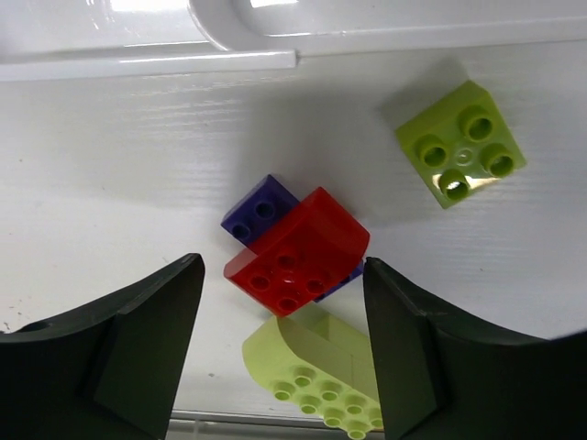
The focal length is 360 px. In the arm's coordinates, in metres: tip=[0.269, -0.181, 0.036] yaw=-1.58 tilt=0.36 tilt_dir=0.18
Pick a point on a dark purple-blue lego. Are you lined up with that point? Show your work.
Dark purple-blue lego: pixel (268, 202)
Where the gripper would land: (278, 263)
Gap right in the image ≈ -0.005 m
Gap up in the image ≈ 0.023 m
Image right, in the arm's axes = (cos(yaw), sin(yaw)) = (cos(-1.58), sin(-1.58)) = (-0.009, -1.000)
Image up, in the arm's axes = (-sin(yaw), cos(yaw)) = (1.000, -0.009)
Move = gap right × image right + gap up × image up = -0.005 × (-0.009, -1.000) + 0.023 × (1.000, -0.009) = (0.023, 0.005) m
Goal = tip + move = (0.269, -0.181) + (0.023, 0.005) = (0.292, -0.176) m
Length of the move = √(0.023² + 0.005²) = 0.024 m
Lined up (within 0.02 m)? 0.024 ≥ 0.02, so no
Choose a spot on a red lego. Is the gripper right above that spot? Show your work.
Red lego: pixel (300, 258)
Where the gripper would land: (278, 263)
Gap right in the image ≈ 0.009 m
Gap up in the image ≈ 0.006 m
Image right, in the arm's axes = (cos(yaw), sin(yaw)) = (cos(-1.58), sin(-1.58)) = (-0.009, -1.000)
Image up, in the arm's axes = (-sin(yaw), cos(yaw)) = (1.000, -0.009)
Move = gap right × image right + gap up × image up = 0.009 × (-0.009, -1.000) + 0.006 × (1.000, -0.009) = (0.006, -0.009) m
Goal = tip + move = (0.269, -0.181) + (0.006, -0.009) = (0.275, -0.190) m
Length of the move = √(0.006² + (-0.009)²) = 0.011 m
Lined up (within 0.02 m)? 0.011 < 0.02, so yes
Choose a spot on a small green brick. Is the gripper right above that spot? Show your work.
Small green brick: pixel (459, 144)
Where the gripper would land: (278, 263)
Gap right in the image ≈ 0.063 m
Gap up in the image ≈ 0.052 m
Image right, in the arm's axes = (cos(yaw), sin(yaw)) = (cos(-1.58), sin(-1.58)) = (-0.009, -1.000)
Image up, in the arm's axes = (-sin(yaw), cos(yaw)) = (1.000, -0.009)
Move = gap right × image right + gap up × image up = 0.063 × (-0.009, -1.000) + 0.052 × (1.000, -0.009) = (0.051, -0.063) m
Goal = tip + move = (0.269, -0.181) + (0.051, -0.063) = (0.320, -0.244) m
Length of the move = √(0.051² + (-0.063)²) = 0.081 m
Lined up (within 0.02 m)? 0.081 ≥ 0.02, so no
